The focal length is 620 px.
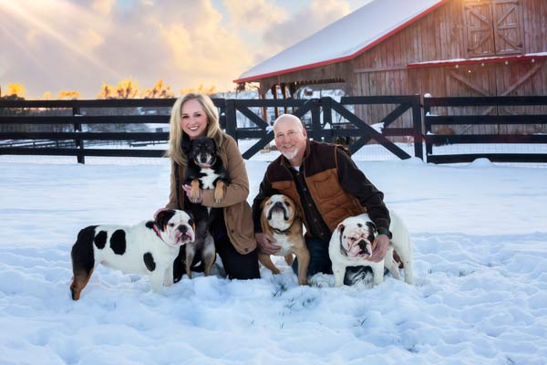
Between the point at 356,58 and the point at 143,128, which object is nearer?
the point at 356,58

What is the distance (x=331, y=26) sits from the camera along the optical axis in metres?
24.2

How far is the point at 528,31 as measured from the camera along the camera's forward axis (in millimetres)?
18812

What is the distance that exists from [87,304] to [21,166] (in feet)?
33.2

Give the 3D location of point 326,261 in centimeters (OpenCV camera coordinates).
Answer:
(42, 61, 482)

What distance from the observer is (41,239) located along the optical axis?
5.92 meters

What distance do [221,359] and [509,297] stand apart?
1.96m

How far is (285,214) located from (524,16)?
1715cm

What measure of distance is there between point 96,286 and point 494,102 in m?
9.63

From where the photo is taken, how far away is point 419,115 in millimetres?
12062

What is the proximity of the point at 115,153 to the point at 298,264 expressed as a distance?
934 centimetres

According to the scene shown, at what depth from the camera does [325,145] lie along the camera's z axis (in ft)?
14.8

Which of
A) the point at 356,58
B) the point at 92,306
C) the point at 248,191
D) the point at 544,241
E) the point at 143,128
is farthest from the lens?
the point at 143,128

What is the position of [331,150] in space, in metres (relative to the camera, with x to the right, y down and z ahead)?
(0.42, -0.23, 4.46)

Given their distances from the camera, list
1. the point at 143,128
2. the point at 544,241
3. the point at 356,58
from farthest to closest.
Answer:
the point at 143,128, the point at 356,58, the point at 544,241

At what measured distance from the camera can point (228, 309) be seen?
3.74m

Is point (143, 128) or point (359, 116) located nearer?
point (359, 116)

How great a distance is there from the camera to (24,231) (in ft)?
20.9

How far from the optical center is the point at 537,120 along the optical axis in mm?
11617

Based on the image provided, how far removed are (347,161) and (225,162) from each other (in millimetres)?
932

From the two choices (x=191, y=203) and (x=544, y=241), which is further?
(x=544, y=241)

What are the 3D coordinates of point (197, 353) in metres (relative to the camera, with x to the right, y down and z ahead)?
(-0.39, 0.88, 3.19)

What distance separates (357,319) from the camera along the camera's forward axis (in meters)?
3.67
